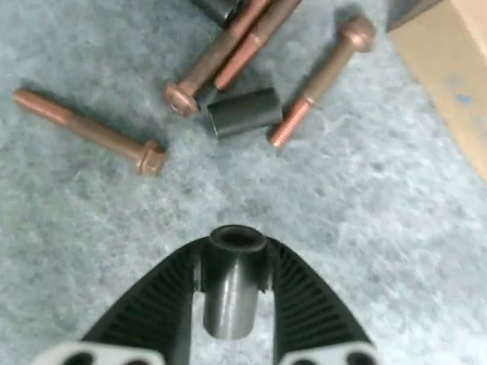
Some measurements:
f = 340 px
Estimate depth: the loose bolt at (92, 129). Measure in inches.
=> 6.4 inches
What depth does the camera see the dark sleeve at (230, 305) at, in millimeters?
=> 114 millimeters
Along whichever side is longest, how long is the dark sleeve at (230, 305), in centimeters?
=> 4.0 centimeters
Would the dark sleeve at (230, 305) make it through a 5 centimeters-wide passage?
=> Yep
